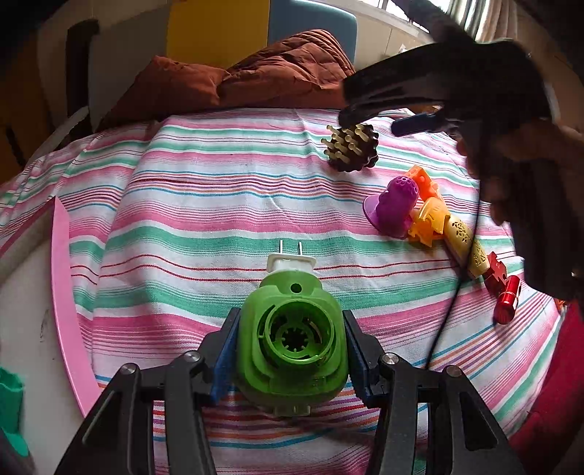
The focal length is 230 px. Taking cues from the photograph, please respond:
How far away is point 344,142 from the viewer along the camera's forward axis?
0.680 feet

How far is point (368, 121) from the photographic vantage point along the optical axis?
342 mm

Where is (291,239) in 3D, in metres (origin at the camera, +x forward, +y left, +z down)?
(0.162, -0.001, -0.012)

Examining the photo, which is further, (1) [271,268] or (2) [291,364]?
(1) [271,268]

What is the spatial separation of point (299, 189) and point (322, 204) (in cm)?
2.6

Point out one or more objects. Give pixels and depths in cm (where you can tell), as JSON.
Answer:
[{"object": "red cylinder", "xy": [507, 300]}, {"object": "pink-rimmed tray", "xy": [66, 292]}, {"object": "striped sheet", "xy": [204, 219], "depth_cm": 16.0}]

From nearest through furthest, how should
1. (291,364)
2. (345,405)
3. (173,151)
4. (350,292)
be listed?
(291,364) < (345,405) < (350,292) < (173,151)

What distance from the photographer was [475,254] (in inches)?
6.25

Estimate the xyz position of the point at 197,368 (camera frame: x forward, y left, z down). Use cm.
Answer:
(6.6, 3.2, 3.9)

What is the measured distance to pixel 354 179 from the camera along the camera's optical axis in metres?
0.225

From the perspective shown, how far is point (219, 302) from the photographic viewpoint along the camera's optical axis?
126 mm

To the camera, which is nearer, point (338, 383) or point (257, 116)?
point (338, 383)

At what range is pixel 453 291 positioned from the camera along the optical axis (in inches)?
6.23

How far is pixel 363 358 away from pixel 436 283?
131 mm

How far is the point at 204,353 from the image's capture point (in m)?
0.074

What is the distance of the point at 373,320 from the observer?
133mm

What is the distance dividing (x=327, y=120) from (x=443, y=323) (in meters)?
0.329

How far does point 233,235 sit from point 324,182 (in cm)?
10.8
